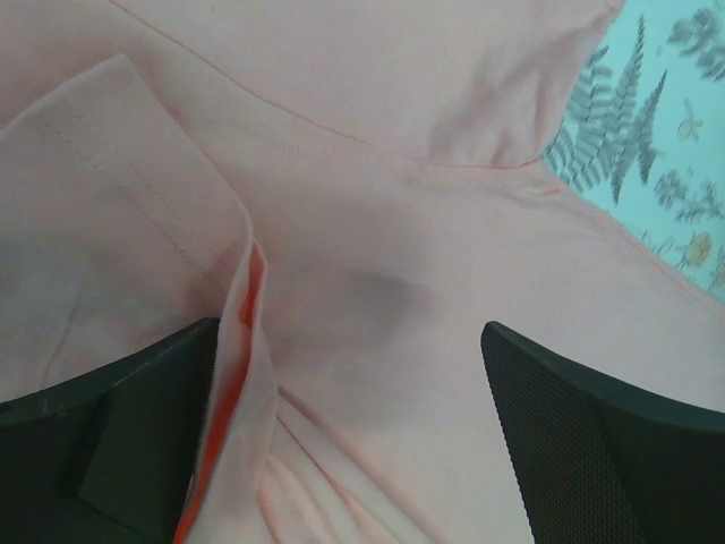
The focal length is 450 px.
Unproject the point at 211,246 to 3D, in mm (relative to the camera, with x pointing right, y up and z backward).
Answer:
(-48, 10, -149)

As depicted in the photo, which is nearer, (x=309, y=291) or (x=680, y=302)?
(x=309, y=291)

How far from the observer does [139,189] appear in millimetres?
138

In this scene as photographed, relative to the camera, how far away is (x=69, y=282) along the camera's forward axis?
13.8cm

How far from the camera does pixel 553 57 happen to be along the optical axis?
17.4 cm

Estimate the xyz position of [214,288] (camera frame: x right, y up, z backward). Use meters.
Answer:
(-0.048, -0.004, -0.154)

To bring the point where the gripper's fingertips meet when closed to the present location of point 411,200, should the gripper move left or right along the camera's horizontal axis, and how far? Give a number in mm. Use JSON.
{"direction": "right", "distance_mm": 23}

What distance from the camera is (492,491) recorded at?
0.219 meters

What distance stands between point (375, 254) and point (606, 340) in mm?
138

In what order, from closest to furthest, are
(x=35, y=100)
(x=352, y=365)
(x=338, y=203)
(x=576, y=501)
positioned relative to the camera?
(x=576, y=501) < (x=35, y=100) < (x=338, y=203) < (x=352, y=365)

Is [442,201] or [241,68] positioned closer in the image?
[241,68]

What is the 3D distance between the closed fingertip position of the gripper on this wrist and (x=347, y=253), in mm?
32

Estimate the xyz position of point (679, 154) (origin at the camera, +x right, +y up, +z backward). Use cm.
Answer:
(15.6, 5.8, -21.1)

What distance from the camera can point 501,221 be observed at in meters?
0.185

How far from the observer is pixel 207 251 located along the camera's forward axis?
0.150 metres

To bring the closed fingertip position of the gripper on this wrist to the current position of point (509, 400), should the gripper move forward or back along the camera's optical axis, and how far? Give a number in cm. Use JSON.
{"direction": "back", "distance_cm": 2.5}

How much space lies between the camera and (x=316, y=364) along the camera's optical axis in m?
0.177

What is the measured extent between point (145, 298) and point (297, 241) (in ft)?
0.179

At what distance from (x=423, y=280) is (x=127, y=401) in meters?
0.120

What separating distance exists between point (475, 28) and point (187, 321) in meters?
0.147

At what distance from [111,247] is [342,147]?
0.269ft

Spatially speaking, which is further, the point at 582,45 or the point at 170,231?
the point at 582,45

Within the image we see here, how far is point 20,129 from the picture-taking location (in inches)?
4.74

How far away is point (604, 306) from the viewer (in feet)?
0.712

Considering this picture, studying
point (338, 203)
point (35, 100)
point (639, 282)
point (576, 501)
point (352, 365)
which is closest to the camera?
point (576, 501)

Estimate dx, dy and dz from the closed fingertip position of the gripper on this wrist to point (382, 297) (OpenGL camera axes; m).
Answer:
(0.013, 0.010, -0.028)
